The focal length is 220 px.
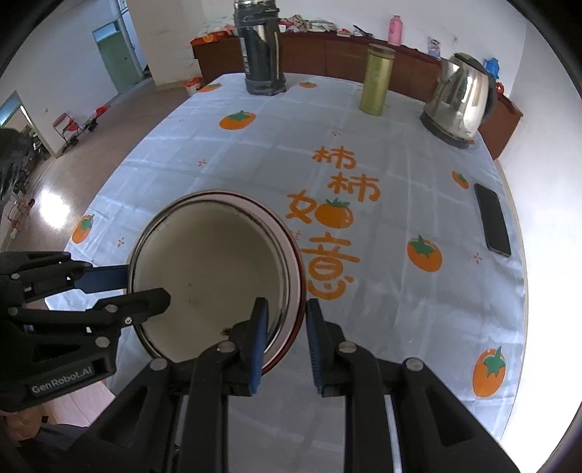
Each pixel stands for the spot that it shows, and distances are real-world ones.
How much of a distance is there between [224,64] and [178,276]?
2.821 meters

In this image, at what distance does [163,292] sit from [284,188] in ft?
0.869

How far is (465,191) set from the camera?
0.333m

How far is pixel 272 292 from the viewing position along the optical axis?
145 millimetres

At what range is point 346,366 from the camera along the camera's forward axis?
71 millimetres

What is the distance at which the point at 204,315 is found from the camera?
157 mm

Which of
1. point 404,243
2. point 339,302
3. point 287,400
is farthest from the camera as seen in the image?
point 404,243

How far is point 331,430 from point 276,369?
104mm

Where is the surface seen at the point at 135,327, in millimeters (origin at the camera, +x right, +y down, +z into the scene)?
(-104, 55, 122)

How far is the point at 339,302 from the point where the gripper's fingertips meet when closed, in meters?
0.152

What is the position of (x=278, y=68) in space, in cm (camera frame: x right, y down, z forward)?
(-1.6, -47.8, 44.9)

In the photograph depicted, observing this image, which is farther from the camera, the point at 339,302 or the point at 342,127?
the point at 342,127

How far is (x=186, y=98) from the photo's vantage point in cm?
237.7

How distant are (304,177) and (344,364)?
0.330 meters

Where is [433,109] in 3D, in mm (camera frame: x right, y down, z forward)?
(383, -358, 391)

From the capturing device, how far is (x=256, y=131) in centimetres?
43.2

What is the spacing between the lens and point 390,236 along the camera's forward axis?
0.298 m

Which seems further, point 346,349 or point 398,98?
point 398,98

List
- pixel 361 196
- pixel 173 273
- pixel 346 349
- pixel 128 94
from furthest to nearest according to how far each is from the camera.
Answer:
pixel 128 94
pixel 361 196
pixel 173 273
pixel 346 349

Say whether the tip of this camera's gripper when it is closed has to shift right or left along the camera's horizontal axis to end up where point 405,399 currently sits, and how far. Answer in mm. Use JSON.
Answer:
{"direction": "right", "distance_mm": 39}

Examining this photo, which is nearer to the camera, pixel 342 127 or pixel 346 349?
pixel 346 349

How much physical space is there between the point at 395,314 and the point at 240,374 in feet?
0.790

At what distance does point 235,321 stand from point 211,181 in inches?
11.60

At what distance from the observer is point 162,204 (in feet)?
1.179

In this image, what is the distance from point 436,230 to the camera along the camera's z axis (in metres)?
0.298

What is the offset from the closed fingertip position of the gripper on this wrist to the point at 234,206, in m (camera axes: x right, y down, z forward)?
(-0.032, -0.063, 0.003)

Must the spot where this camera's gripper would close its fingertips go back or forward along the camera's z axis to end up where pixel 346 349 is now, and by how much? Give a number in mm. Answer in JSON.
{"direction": "back", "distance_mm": 52}
